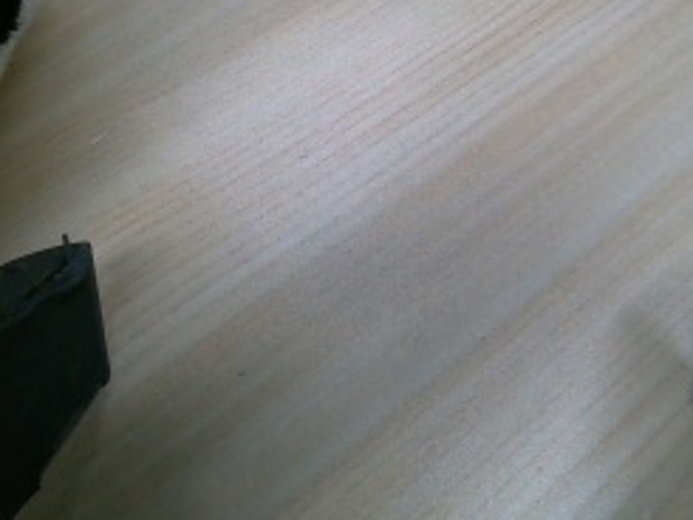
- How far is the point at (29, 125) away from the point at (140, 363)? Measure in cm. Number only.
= 5.5
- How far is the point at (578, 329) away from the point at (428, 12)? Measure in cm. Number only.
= 7.3
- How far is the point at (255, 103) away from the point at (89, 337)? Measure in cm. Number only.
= 5.9
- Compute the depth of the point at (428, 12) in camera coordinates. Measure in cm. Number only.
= 13.0
